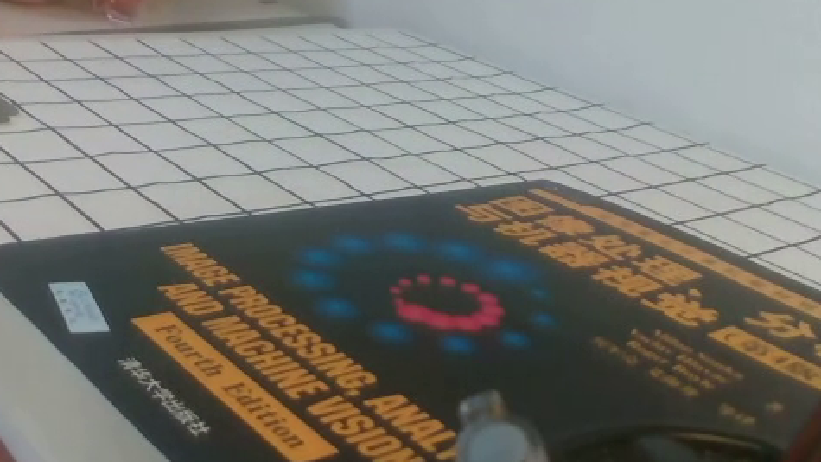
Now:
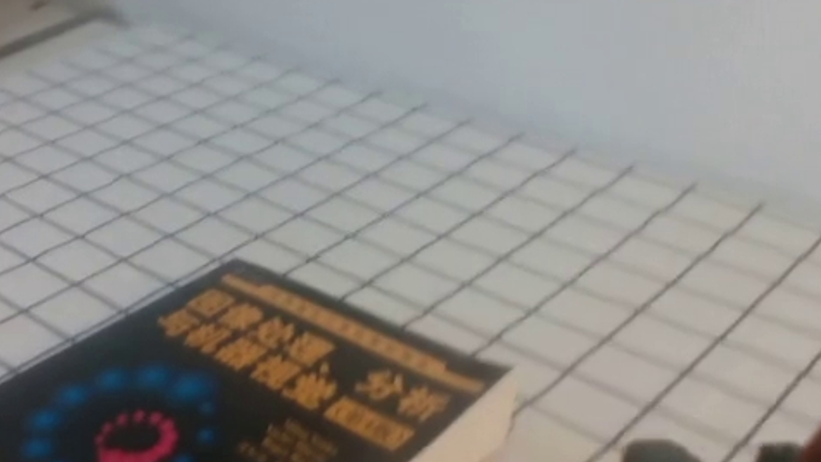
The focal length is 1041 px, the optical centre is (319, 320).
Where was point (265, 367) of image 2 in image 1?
[611, 274]
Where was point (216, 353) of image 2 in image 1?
[541, 248]
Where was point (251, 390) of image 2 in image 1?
[597, 290]
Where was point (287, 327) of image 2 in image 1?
[631, 246]
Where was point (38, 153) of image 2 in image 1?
[269, 95]
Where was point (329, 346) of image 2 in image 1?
[694, 274]
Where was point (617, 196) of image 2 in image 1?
out of view
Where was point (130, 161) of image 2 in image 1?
[370, 122]
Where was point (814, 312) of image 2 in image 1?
out of view
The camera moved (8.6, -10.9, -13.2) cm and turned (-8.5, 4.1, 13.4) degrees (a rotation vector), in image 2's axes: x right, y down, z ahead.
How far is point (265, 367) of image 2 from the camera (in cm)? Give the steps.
Same point in image 1: (611, 274)
Lens distortion: small
Without the rotation = (611, 274) rotated by (8.5, -4.1, -13.4) degrees = (502, 62)
Disparity in y = 62 − 367 = -305 px
Pixels from centre = 62 − 320 = -258 px
Depth = (focal length × move down − pixels from centre × move ahead) / disparity = (1041 × (-10.9) − (-258) × (-13.2)) / (-305) = (-11346.9 − 3405.6) / (-305) = -14752.5 / (-305) = 48.4 cm
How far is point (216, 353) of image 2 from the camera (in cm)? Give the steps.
Same point in image 1: (541, 248)
Lens distortion: small
Without the rotation = (541, 248) rotated by (8.5, -4.1, -13.4) degrees = (428, 51)
Disparity in y = 51 − 353 = -302 px
Pixels from centre = 51 − 320 = -269 px
Depth = (focal length × move down − pixels from centre × move ahead) / disparity = (1041 × (-10.9) − (-269) × (-13.2)) / (-302) = (-11346.9 − 3550.8) / (-302) = -14897.7 / (-302) = 49.3 cm
